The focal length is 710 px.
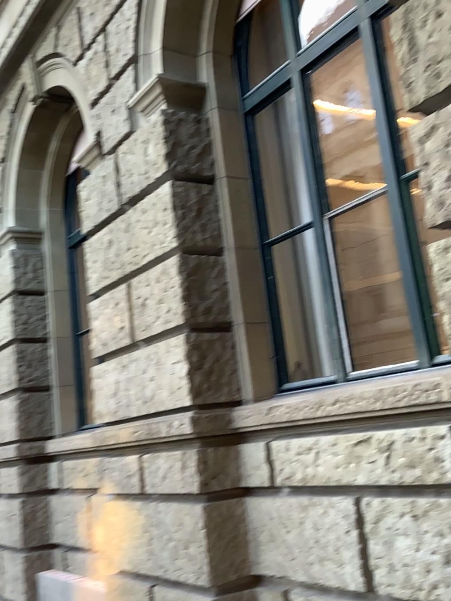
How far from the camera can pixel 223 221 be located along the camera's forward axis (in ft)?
15.5

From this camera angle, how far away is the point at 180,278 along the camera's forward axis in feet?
14.6

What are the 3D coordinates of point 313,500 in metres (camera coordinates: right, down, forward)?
(0.47, 1.07, 3.83)

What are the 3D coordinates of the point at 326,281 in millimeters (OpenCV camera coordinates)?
(601, -116, 4213)

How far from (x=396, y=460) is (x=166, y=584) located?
194cm

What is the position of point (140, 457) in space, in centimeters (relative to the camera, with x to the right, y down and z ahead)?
(-57, 104, 473)

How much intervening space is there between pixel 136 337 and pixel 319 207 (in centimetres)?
151

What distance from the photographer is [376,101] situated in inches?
149

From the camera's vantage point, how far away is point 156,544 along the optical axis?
15.1 ft

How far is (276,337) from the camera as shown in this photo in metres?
4.65

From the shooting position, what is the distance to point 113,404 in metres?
4.98

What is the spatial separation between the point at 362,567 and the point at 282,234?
2.08 m

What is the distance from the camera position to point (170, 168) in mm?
4631

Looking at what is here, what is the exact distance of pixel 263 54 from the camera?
4919 mm

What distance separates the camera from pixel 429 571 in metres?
3.12
